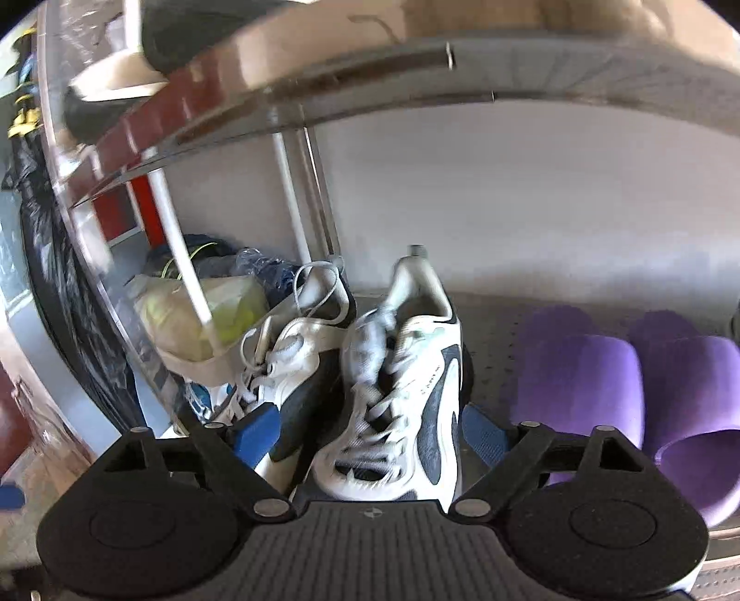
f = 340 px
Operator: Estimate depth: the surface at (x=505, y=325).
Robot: 35.3 cm.
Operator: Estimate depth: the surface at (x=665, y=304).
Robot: 30.3 cm.
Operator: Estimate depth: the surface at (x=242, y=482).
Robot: 6.3 cm.
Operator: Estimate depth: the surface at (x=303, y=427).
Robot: 22.6 cm.
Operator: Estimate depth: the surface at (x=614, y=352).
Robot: 17.9 cm.
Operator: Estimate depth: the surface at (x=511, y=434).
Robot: 9.0 cm.
